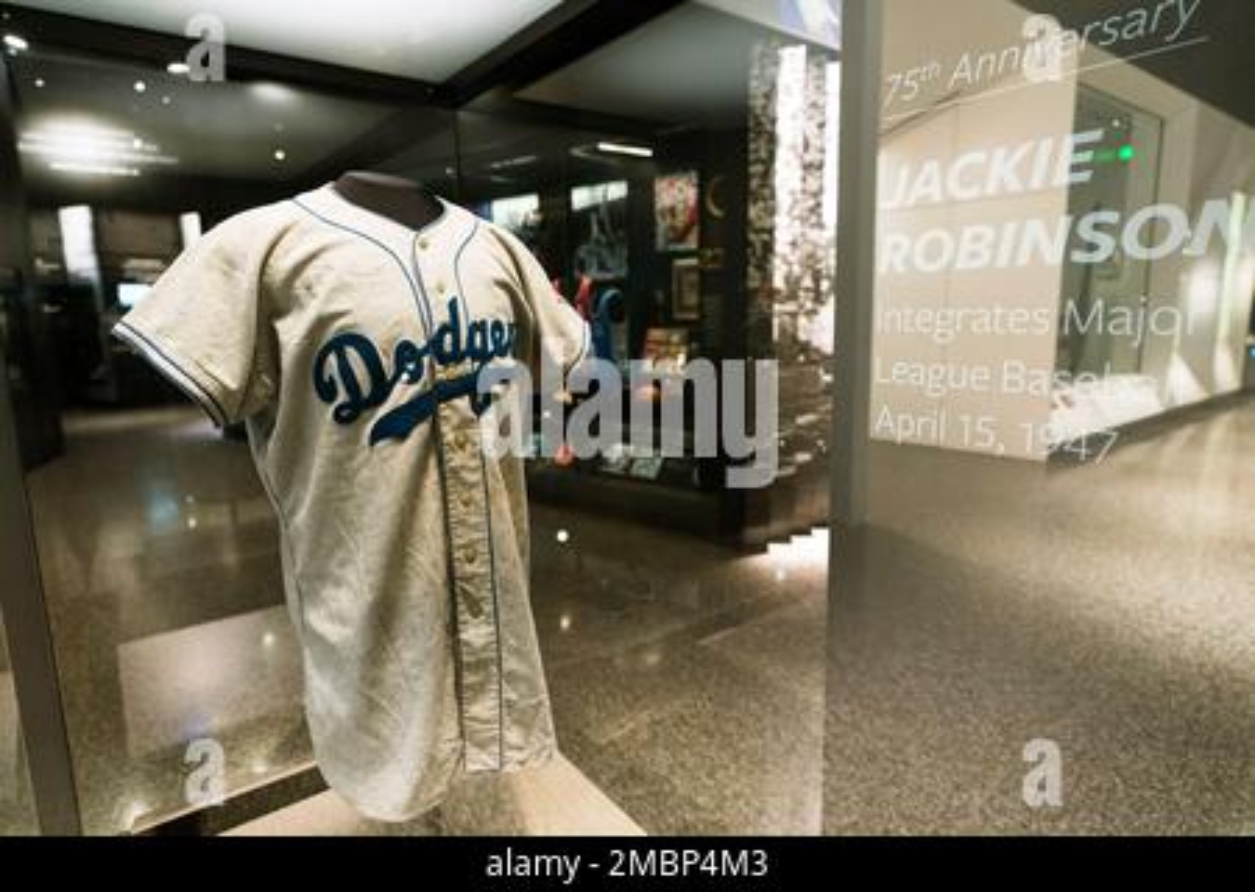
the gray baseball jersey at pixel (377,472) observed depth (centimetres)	107.2
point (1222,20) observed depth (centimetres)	130.5
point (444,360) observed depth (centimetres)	111.5
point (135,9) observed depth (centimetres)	119.4
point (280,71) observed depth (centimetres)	130.5
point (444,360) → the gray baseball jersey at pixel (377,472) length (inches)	7.0
